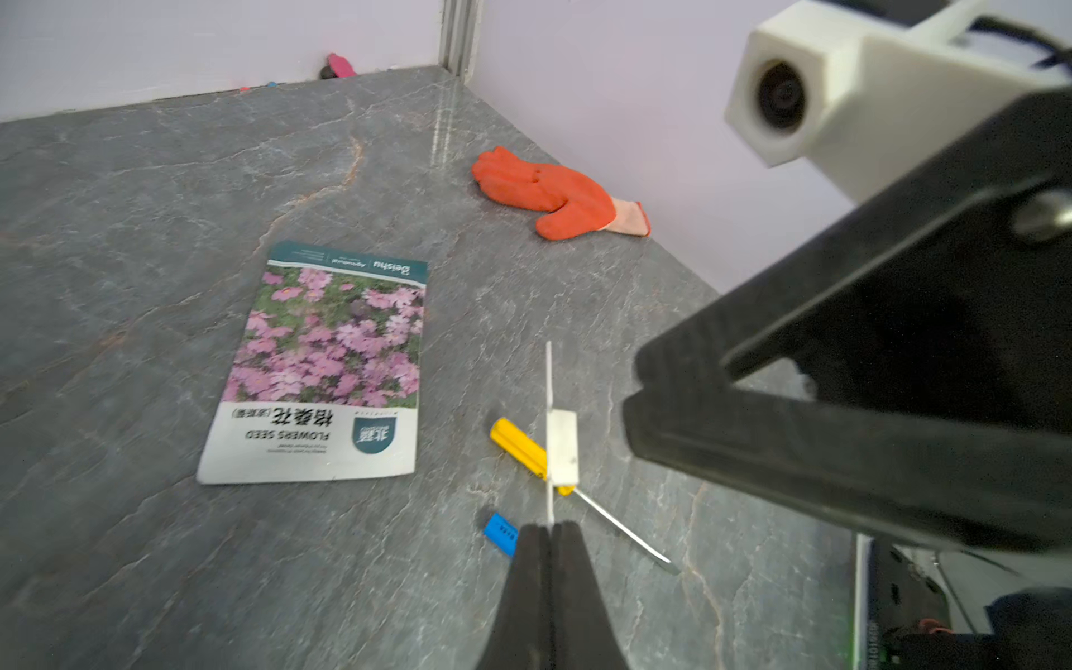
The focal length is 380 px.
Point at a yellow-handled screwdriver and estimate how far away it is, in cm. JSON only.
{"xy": [508, 436], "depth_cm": 25.9}
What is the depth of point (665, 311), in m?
0.418
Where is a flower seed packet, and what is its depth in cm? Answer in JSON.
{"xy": [318, 406], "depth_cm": 23.7}
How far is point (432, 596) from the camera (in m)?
0.210
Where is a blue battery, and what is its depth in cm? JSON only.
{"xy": [500, 531], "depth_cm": 22.7}
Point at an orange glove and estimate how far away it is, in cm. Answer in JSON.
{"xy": [526, 185], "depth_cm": 42.5}
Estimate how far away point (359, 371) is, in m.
0.258
